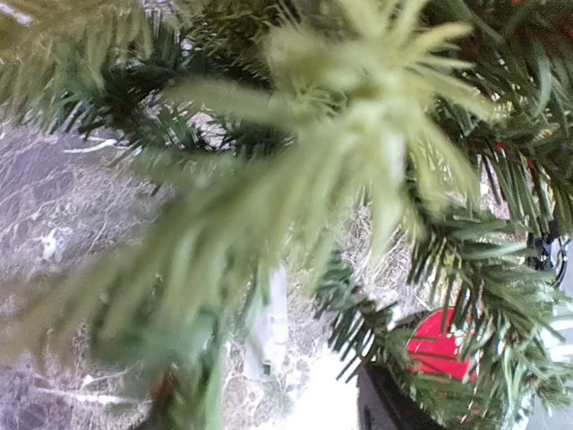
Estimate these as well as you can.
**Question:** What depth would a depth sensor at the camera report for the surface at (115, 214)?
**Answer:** 0.236 m.

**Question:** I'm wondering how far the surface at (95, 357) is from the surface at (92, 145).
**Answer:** 0.191 m.

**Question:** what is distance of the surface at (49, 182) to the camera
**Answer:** 0.225 m.

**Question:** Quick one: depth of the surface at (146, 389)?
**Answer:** 0.190 m.

